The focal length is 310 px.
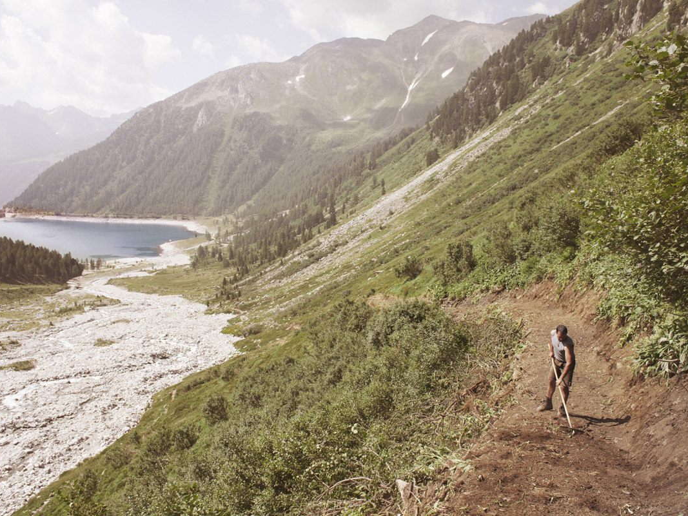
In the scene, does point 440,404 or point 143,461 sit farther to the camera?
point 143,461

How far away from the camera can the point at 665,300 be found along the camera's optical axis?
8.59 metres

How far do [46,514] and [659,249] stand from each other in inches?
1577

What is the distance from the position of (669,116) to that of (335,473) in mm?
14153

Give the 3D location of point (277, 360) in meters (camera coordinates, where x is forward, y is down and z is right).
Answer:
(37.16, 12.24, -8.03)

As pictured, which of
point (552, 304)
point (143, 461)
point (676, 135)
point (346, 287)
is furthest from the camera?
point (346, 287)

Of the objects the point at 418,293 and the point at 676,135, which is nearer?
the point at 676,135

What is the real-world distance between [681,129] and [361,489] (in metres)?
13.1

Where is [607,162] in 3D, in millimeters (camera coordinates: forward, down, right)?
(23149, -6732, 18418)

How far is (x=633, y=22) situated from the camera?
76.6 meters

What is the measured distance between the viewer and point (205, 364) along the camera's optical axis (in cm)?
5333

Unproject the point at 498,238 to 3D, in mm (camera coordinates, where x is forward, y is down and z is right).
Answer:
(23291, -1369, 11041)

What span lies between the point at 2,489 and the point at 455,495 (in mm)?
41926

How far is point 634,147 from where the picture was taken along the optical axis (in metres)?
14.1

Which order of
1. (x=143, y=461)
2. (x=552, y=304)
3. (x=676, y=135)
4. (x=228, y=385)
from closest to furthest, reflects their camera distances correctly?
(x=676, y=135)
(x=552, y=304)
(x=143, y=461)
(x=228, y=385)

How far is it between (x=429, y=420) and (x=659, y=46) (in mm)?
12506

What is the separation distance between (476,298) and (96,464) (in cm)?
3742

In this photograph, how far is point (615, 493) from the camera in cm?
682

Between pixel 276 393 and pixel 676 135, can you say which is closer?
pixel 676 135

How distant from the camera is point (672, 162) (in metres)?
7.20

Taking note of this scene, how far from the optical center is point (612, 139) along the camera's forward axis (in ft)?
90.3

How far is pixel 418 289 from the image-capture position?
30.5 metres

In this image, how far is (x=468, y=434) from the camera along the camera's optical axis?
35.0 feet
